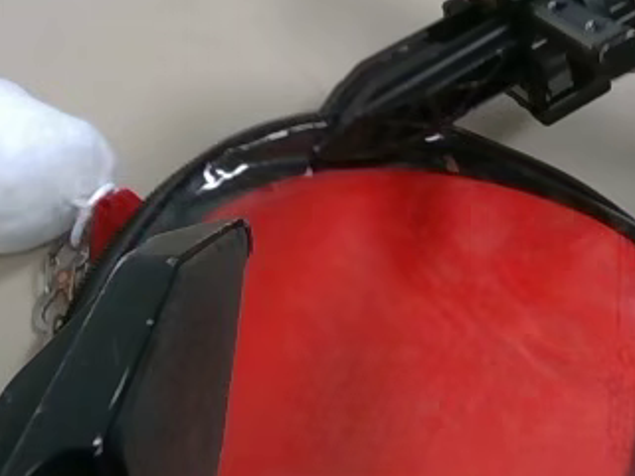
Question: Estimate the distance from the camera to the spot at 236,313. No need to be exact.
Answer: The spot at 236,313 sits about 100 mm away.

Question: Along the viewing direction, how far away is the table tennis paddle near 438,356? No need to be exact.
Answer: Roughly 225 mm from the viewpoint.

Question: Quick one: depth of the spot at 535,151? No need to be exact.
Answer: Roughly 304 mm.

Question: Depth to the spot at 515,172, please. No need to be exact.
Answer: Looks like 262 mm.

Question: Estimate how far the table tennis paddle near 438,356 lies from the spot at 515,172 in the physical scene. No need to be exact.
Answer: Best guess: 75 mm.

